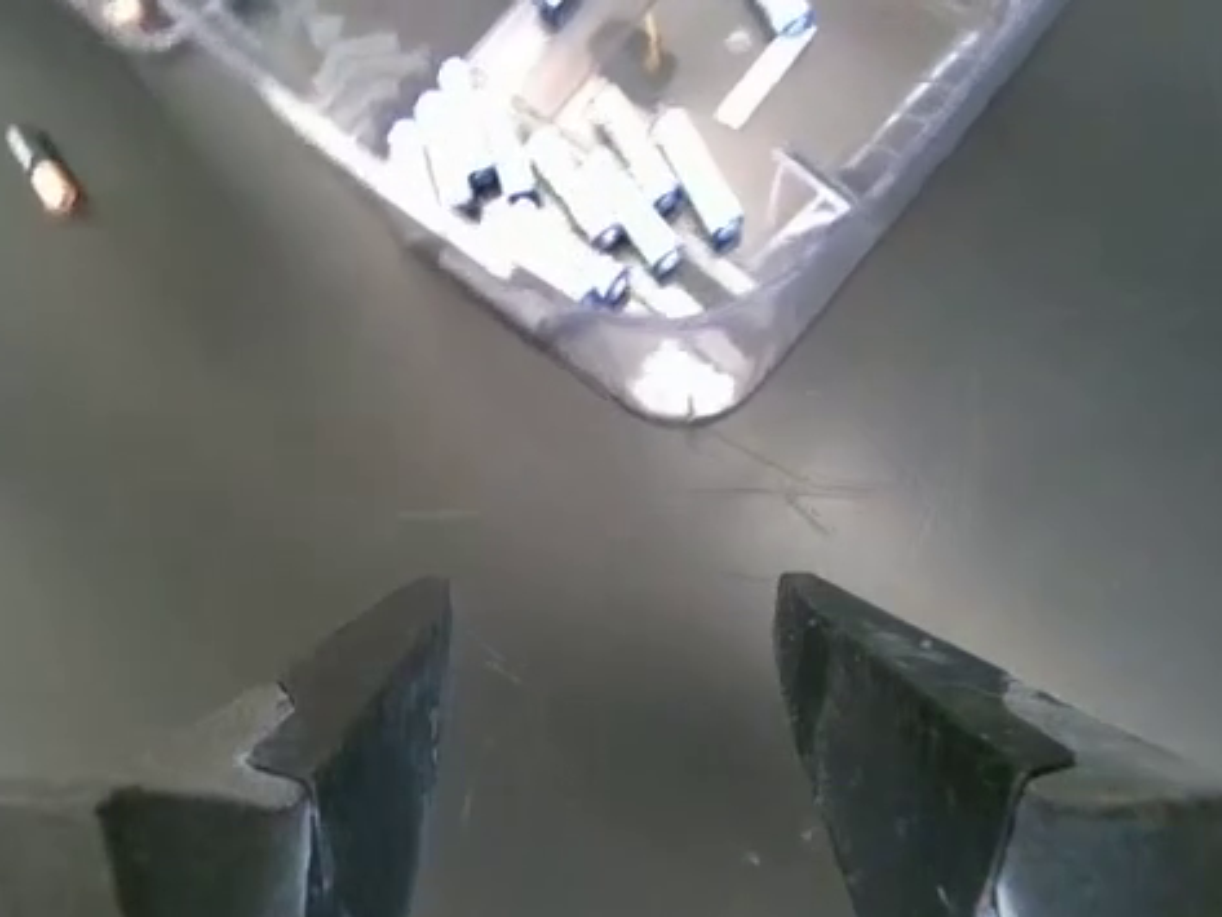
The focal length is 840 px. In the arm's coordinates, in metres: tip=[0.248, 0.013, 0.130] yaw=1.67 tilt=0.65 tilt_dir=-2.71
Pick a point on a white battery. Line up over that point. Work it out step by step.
White battery: at (714, 202)
Going straight down, the gripper lands at: (679, 651)
Gap right in the picture ≈ 0.017 m
Gap up in the picture ≈ 0.138 m
Picture right, in the arm's axes = (cos(yaw), sin(yaw)) = (cos(1.67), sin(1.67)) = (-0.099, 0.995)
Picture up, in the arm's axes = (-sin(yaw), cos(yaw)) = (-0.995, -0.099)
Move = gap right * picture right + gap up * picture up = 0.017 * (-0.099, 0.995) + 0.138 * (-0.995, -0.099) = (-0.139, 0.003) m
Goal = tip + move = (0.248, 0.013) + (-0.139, 0.003) = (0.109, 0.016) m
Distance to move = sqrt((-0.139)^2 + 0.003^2) = 0.139 m
Already lined up (within 0.02 m)? 0.139 >= 0.02, so no
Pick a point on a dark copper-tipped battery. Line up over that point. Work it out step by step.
Dark copper-tipped battery: at (32, 145)
Going straight down, the gripper lands at: (679, 651)
Gap right in the picture ≈ -0.250 m
Gap up in the picture ≈ 0.201 m
Picture right, in the arm's axes = (cos(yaw), sin(yaw)) = (cos(1.67), sin(1.67)) = (-0.099, 0.995)
Picture up, in the arm's axes = (-sin(yaw), cos(yaw)) = (-0.995, -0.099)
Move = gap right * picture right + gap up * picture up = -0.250 * (-0.099, 0.995) + 0.201 * (-0.995, -0.099) = (-0.175, -0.269) m
Goal = tip + move = (0.248, 0.013) + (-0.175, -0.269) = (0.073, -0.256) m
Distance to move = sqrt((-0.175)^2 + (-0.269)^2) = 0.321 m
Already lined up (within 0.02 m)? 0.321 >= 0.02, so no
